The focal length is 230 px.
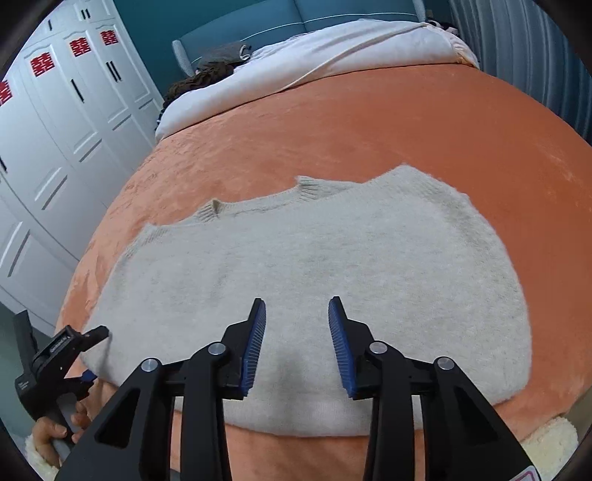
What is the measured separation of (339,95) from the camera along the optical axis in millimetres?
551

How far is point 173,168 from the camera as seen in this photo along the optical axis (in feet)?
1.866

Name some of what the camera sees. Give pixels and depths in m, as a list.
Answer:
- white duvet (314, 59): 0.689 m
- pale grey knitted sweater (314, 265): 0.206 m
- orange blanket (424, 121): 0.362 m

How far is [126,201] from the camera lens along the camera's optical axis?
1.854 feet

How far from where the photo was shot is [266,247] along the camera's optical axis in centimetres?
24.2

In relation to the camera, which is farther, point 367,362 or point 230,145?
point 230,145

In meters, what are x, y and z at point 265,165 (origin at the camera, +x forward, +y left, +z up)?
(0.397, 0.058, 0.155)

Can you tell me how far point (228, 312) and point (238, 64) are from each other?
1449 mm

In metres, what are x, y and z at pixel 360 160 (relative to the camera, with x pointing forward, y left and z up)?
(0.327, -0.098, 0.138)

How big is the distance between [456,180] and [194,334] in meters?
0.370

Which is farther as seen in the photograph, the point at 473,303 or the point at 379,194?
the point at 379,194

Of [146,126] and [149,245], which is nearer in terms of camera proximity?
[149,245]

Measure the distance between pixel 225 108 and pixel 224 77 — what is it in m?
0.339

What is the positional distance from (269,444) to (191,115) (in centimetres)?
109.6

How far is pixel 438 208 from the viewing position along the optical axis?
0.657 feet

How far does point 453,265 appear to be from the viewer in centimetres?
16.8

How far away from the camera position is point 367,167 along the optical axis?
31.4 centimetres

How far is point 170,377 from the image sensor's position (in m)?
0.064
